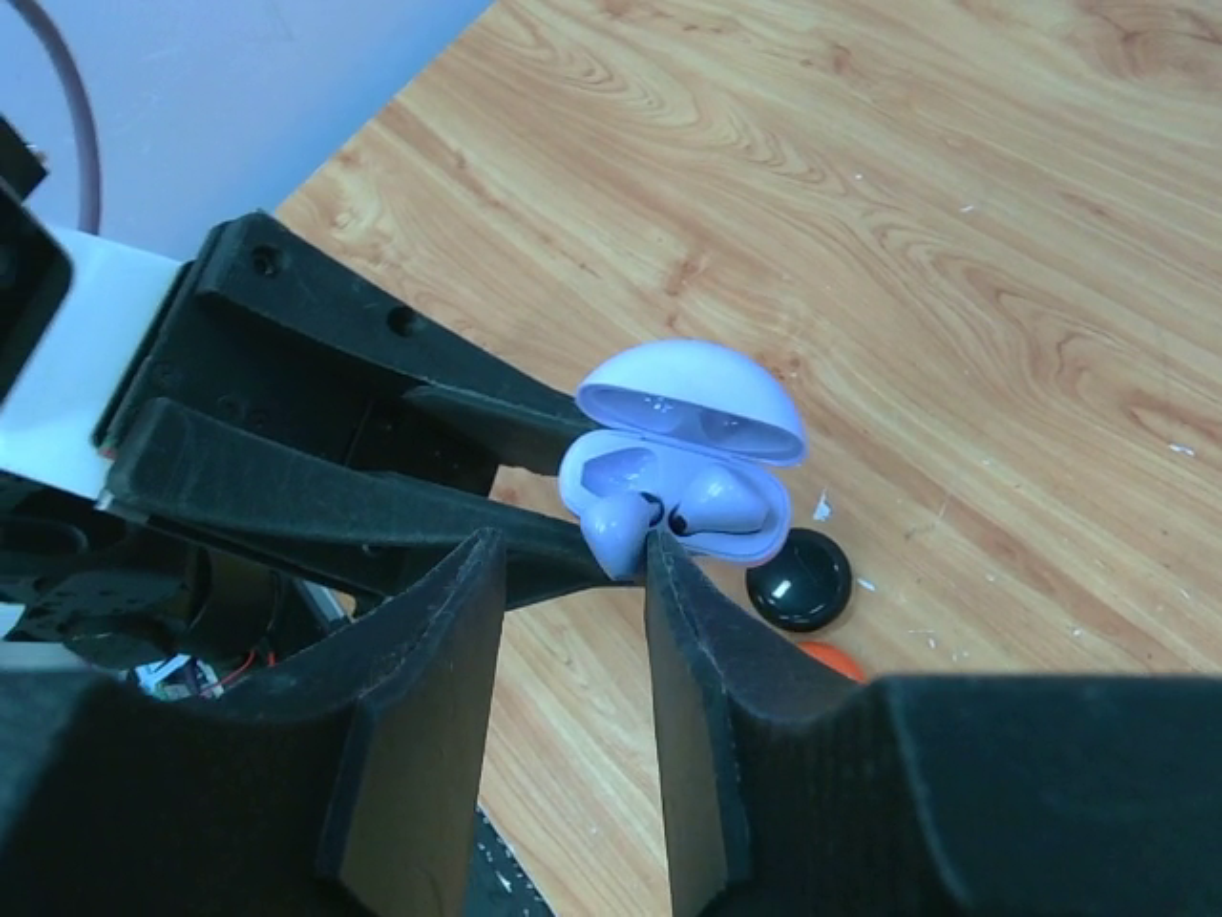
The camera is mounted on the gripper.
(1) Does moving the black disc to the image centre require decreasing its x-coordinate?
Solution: Yes
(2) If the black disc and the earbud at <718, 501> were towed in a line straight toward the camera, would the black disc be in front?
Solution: No
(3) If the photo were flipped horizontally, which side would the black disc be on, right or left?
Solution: Left
